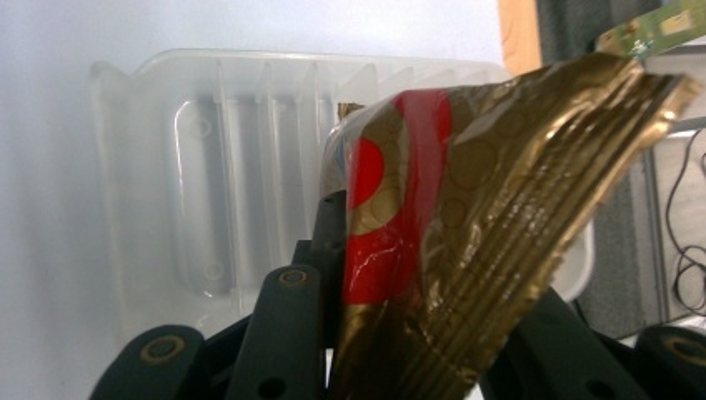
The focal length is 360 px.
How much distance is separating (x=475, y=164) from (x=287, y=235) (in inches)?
7.60

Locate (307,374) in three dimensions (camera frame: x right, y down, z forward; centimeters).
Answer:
(-0.7, 2.6, 5.3)

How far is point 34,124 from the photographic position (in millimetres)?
198

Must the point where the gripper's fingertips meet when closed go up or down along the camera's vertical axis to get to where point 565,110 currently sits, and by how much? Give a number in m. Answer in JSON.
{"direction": "up", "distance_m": 0.020}

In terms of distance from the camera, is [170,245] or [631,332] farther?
[631,332]

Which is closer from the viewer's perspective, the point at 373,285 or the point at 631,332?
the point at 373,285

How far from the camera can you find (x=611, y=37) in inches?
43.44

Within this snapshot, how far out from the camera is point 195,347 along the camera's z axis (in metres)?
0.061

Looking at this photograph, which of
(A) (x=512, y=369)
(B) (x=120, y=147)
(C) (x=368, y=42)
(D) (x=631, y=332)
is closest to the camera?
(A) (x=512, y=369)

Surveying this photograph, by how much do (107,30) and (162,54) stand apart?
0.101ft

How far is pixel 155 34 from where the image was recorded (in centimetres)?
21.6

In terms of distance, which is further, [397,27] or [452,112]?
[397,27]

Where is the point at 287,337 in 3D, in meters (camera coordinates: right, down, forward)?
(-0.011, 0.023, 0.060)

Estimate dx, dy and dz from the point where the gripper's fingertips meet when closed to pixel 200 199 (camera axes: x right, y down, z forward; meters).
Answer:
(-0.104, -0.007, 0.113)

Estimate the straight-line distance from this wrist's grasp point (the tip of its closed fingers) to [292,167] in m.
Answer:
0.140

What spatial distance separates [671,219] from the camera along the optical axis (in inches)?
53.98

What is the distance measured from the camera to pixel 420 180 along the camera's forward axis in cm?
7.0

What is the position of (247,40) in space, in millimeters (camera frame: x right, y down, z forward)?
(-68, -103, 234)

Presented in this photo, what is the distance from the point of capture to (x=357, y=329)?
0.072m

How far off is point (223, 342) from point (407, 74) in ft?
0.781

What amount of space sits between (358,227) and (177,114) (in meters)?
0.190

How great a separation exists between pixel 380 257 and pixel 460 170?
0.077 feet

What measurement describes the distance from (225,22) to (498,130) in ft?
0.733

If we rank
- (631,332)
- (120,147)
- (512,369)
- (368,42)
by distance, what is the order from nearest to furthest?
(512,369)
(120,147)
(368,42)
(631,332)

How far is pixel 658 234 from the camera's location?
1.353 metres

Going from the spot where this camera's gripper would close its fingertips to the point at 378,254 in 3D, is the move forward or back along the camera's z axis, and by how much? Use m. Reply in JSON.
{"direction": "back", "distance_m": 0.039}

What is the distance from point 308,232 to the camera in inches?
9.66
